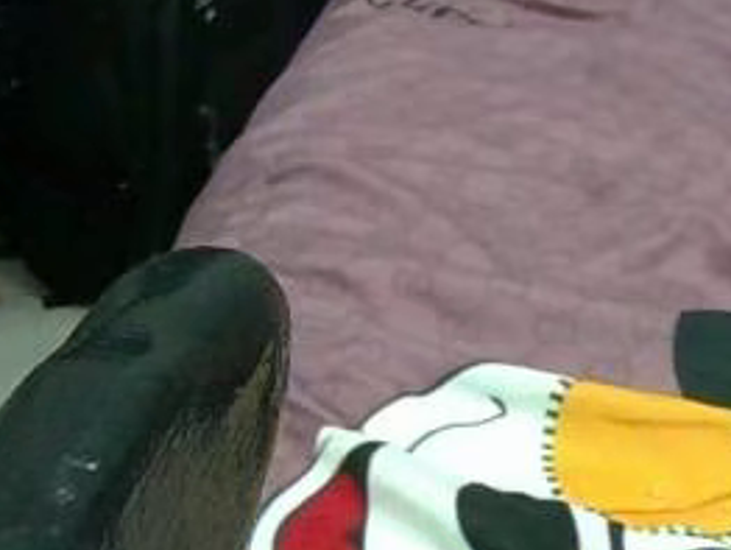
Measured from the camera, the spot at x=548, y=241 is 46.0 cm away.
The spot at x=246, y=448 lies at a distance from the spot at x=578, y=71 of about 53.9 cm.
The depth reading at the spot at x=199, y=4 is 99.4 cm.
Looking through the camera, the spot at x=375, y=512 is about 33.4 cm away.
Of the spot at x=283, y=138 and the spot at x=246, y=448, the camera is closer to the spot at x=246, y=448.
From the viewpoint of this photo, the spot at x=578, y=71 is 60.4 cm away.
